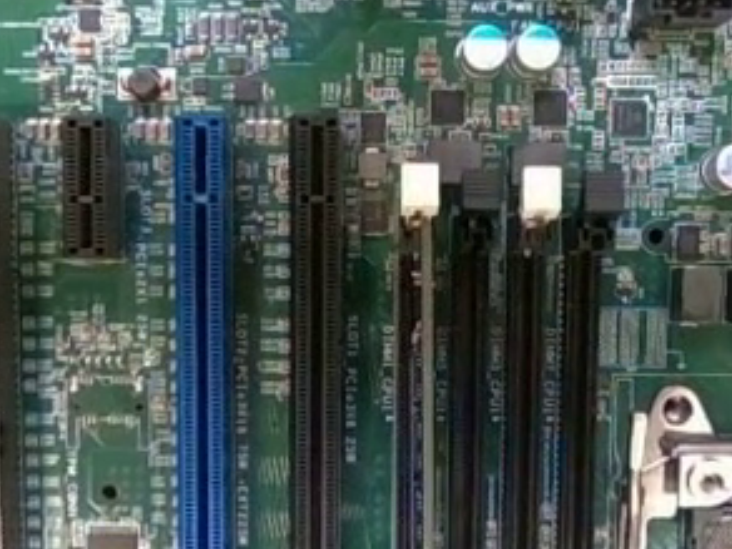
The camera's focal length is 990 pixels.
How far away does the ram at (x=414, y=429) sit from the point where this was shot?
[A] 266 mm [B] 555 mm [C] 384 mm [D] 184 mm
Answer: [D] 184 mm
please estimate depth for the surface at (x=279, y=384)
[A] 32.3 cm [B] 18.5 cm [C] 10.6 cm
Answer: [B] 18.5 cm
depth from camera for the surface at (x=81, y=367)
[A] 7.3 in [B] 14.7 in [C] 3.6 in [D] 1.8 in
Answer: [A] 7.3 in
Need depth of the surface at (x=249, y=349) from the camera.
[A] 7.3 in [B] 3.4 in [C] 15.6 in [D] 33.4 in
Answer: [A] 7.3 in
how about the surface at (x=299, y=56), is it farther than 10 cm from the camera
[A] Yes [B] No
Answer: [A] Yes
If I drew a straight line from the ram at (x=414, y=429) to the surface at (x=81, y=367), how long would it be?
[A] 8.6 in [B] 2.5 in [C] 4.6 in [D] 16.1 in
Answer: [B] 2.5 in
